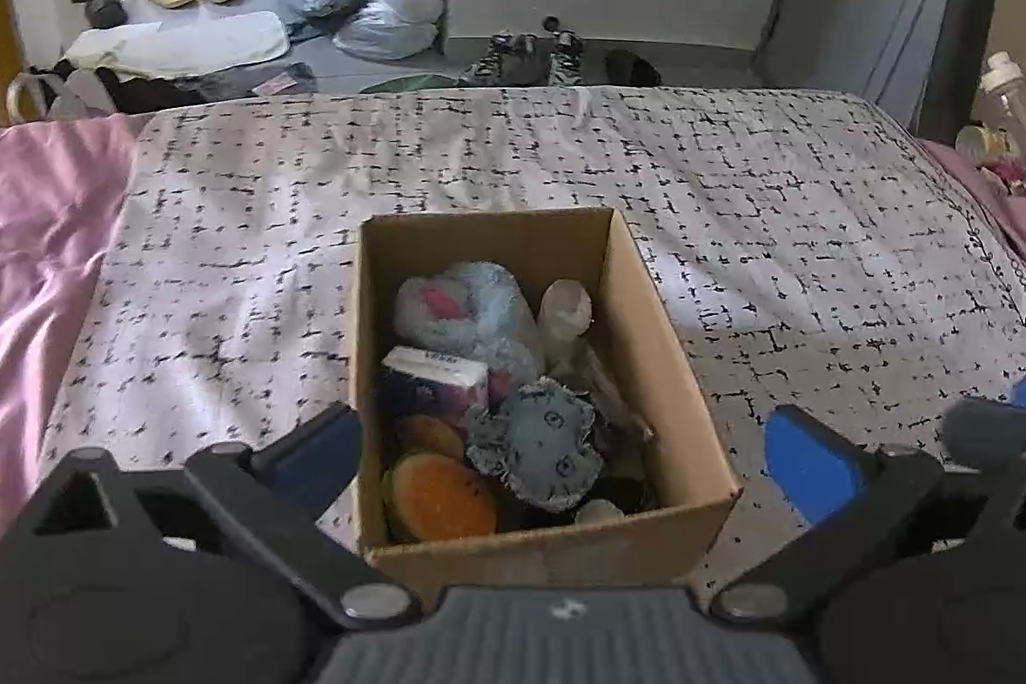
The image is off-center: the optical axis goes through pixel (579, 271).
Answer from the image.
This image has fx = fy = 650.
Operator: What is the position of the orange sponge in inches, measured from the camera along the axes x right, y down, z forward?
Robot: (-2.4, 4.5, 11.6)
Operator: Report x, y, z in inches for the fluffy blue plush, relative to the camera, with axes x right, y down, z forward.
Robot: (-2.3, 1.2, 14.1)
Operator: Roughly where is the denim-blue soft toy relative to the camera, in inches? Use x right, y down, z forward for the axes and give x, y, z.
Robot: (-0.4, 3.6, 12.2)
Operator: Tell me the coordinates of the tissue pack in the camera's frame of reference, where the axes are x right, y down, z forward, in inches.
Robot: (-2.5, 2.4, 12.0)
